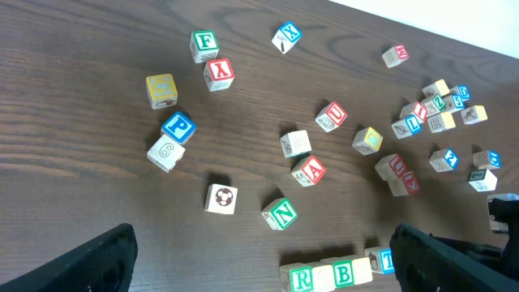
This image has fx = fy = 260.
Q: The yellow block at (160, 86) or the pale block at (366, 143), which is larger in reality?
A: the pale block
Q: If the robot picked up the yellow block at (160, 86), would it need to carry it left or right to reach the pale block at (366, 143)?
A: right
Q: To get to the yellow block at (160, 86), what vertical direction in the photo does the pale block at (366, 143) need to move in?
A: up
